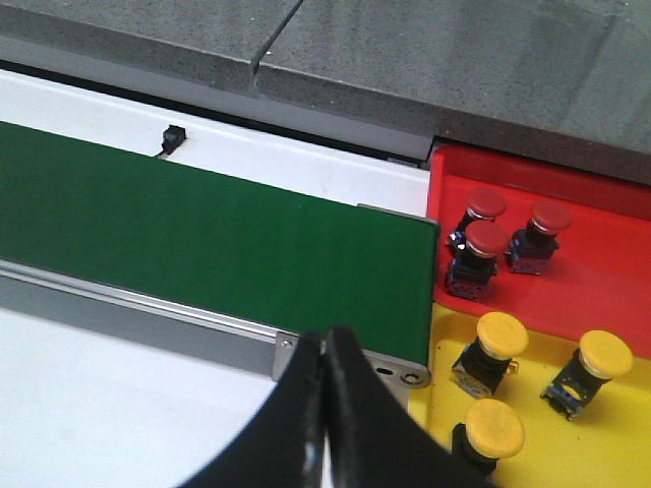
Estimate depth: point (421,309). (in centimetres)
38.8
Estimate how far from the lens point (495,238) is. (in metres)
0.439
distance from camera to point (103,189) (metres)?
0.436
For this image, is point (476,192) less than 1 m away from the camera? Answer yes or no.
yes
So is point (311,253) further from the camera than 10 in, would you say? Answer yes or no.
yes
